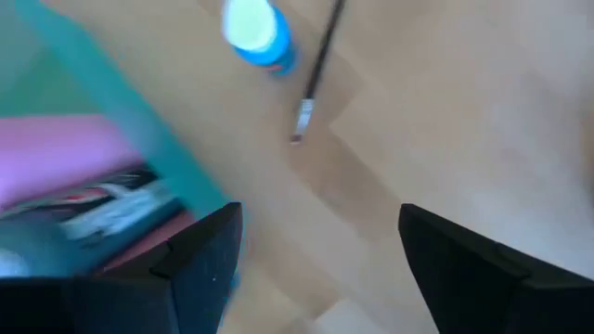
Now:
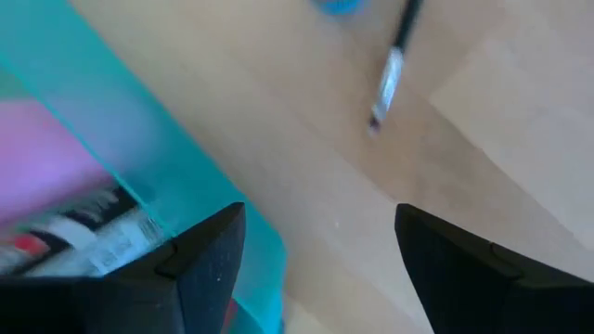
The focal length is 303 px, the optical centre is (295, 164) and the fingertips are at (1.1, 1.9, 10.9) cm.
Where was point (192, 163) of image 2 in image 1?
[182, 159]
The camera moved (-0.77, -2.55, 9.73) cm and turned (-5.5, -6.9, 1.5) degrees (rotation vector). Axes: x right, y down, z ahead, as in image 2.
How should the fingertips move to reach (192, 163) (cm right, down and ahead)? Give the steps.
Same point in image 1: (182, 159)
Lens distortion: small
Without the rotation = (182, 159) rotated by (5.5, 6.9, -1.5) degrees = (221, 133)
Disparity in y = 133 − 163 = -30 px
Pixels from centre = 133 − 164 = -31 px
Depth = (focal length × move down − pixels from centre × move ahead) / disparity = (303 × (-2.55) − (-31) × 9.73) / (-30) = (-772.65 − (-301.63)) / (-30) = -471.02 / (-30) = 15.7 cm
Right of the camera = (x − centre x) × depth / focal length = (192 − 295) × 15.7 / 303 = -5.3 cm
Down from the camera = (y − centre y) × depth / focal length = (163 − 164) × 15.7 / 303 = -0.1 cm
Offset = (right, down, depth) − fingertips = (-5.3, -0.1, 15.7) − (1.1, 1.9, 10.9) = (-6.4, -2.0, 4.8) cm
Between the fingers? no
